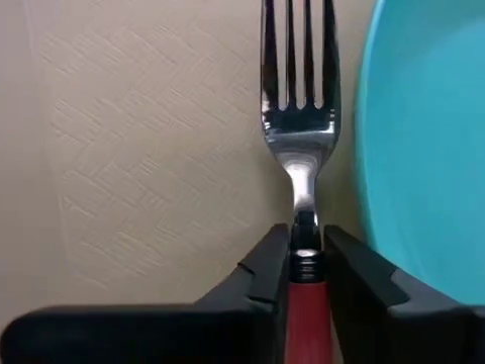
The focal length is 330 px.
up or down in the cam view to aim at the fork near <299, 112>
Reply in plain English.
Move the hand up.
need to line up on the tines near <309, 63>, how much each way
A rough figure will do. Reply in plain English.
I'd say 0 centimeters to the left and 6 centimeters up.
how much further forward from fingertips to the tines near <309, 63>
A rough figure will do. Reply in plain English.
That'd be 1 centimeter.
